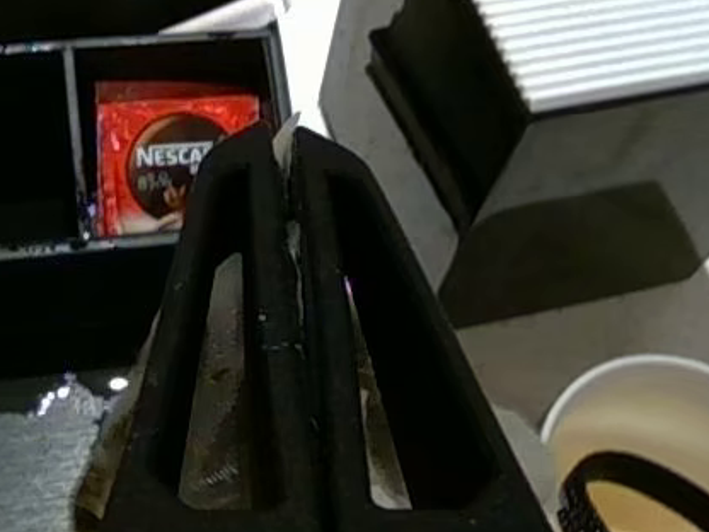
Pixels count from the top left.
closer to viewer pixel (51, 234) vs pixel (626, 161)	Pixel (626, 161)
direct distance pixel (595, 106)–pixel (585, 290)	14.4 cm
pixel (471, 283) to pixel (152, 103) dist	14.1 cm
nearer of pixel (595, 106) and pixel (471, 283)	Pixel (595, 106)
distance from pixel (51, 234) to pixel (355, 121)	13.7 cm
